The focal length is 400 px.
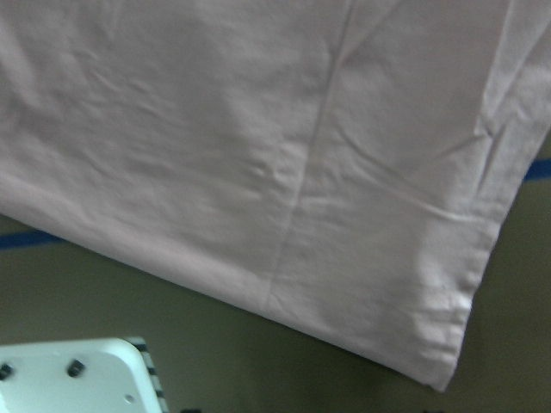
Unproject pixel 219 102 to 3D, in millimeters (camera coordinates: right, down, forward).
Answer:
(-31, -56, 217)

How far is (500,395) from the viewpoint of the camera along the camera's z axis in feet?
0.805

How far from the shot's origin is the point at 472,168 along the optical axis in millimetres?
206

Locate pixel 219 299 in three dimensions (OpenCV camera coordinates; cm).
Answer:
(-3.6, 6.0, 25.3)

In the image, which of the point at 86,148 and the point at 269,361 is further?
the point at 269,361

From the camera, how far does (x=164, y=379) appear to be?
0.281 metres

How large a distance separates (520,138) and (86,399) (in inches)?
13.24

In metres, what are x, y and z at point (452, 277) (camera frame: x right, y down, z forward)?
(0.099, 0.041, 0.225)

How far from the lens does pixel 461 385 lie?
24.8 centimetres

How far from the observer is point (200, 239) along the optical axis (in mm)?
242

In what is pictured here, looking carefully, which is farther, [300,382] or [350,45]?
[300,382]

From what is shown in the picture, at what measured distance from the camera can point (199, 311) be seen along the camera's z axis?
0.260 m

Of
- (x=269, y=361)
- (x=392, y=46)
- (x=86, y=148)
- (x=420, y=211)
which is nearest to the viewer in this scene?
(x=392, y=46)

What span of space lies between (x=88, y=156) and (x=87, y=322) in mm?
119

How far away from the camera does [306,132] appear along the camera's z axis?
0.704ft

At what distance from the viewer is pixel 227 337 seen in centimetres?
26.3

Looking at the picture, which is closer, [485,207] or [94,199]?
[485,207]

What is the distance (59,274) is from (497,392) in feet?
0.957

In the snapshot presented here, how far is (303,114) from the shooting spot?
21.2 cm

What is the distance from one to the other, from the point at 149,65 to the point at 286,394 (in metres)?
0.224

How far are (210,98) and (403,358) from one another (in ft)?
0.630

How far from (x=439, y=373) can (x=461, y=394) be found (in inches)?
0.92

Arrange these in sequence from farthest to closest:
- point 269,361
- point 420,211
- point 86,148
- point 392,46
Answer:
point 269,361 > point 86,148 > point 420,211 > point 392,46
